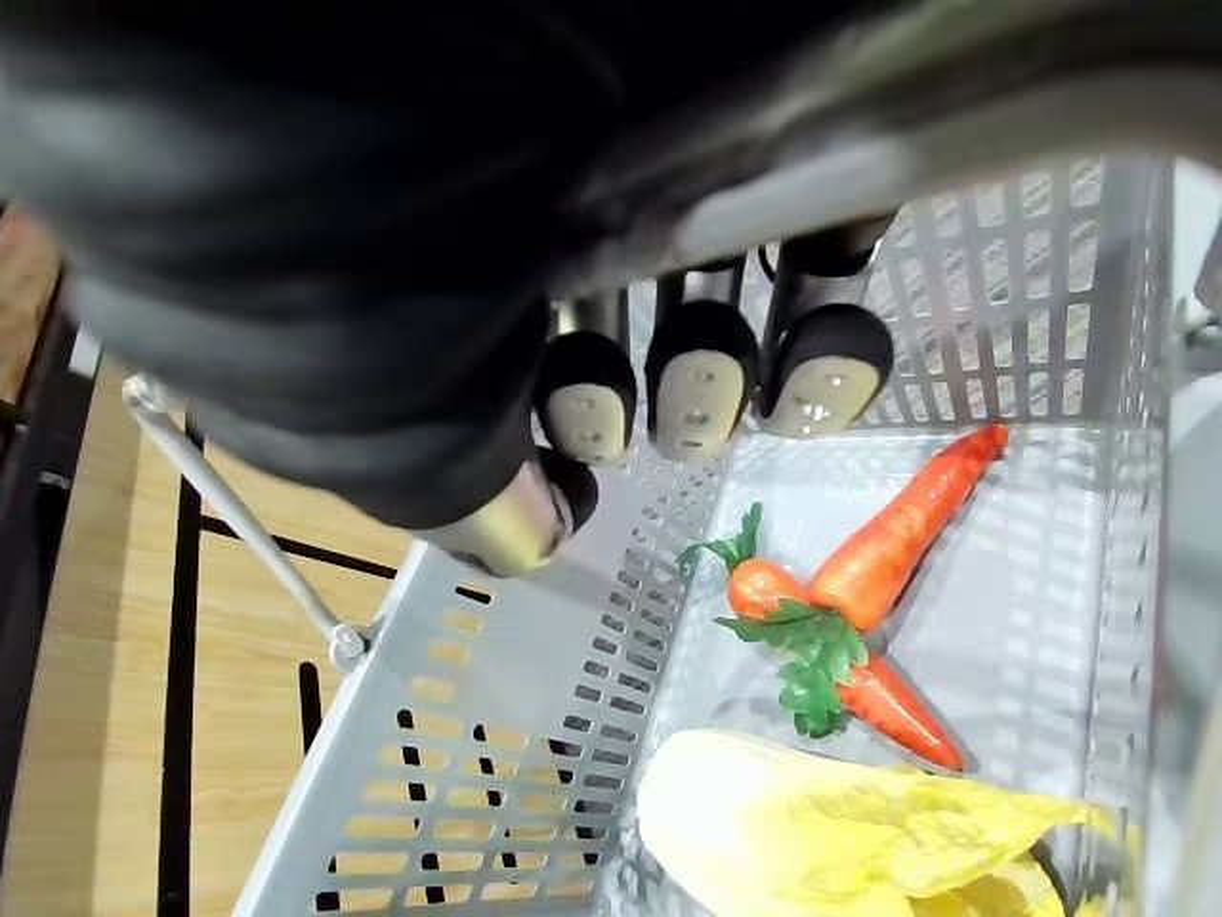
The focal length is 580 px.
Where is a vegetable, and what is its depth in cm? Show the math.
Location: (863, 577)
Opposite edges: (838, 610), (985, 426)
Apparent size = sqrt((985 - 838)**2 + (610 - 426)**2) = 236 px
Physical size ~ 12.0 cm
Distance = focal length * physical size / apparent size = 580 * 12.0 / 236 = 29.5 cm
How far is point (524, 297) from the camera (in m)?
0.065
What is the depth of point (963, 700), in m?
0.255
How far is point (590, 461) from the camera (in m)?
0.112
